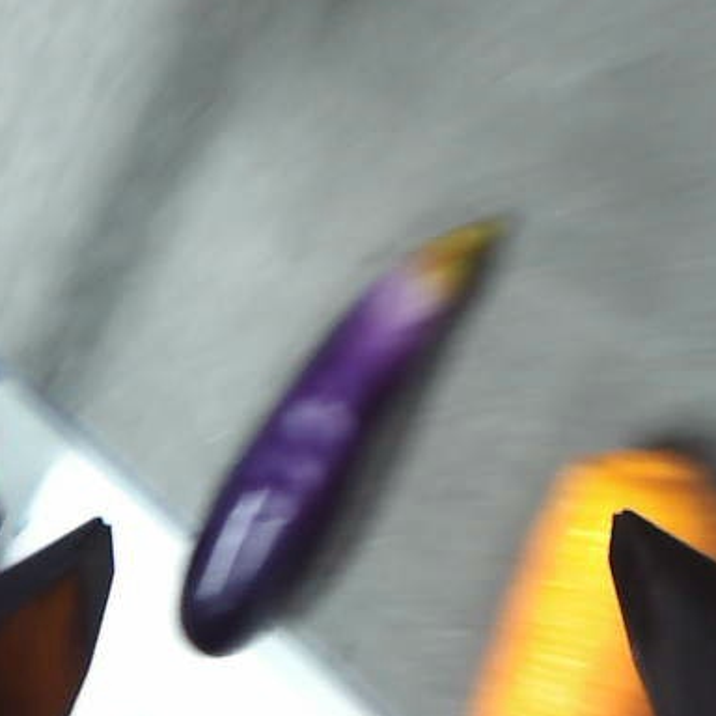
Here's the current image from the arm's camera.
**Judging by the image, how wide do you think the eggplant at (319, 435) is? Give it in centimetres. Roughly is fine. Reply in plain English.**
Measured across, the eggplant at (319, 435) comes to 4 cm.

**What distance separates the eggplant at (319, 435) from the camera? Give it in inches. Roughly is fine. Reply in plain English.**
From where the picture was taken, the eggplant at (319, 435) is about 12 in away.

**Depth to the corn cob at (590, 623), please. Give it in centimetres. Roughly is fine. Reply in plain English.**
The corn cob at (590, 623) appears at a camera distance of 23 cm.

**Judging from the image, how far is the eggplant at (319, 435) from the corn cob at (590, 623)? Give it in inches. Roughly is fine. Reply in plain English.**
The real-world distance between the eggplant at (319, 435) and the corn cob at (590, 623) is approximately 5 in.

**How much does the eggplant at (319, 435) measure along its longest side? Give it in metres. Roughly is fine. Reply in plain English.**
Taking its longest dimension, the eggplant at (319, 435) measures about 0.18 m.

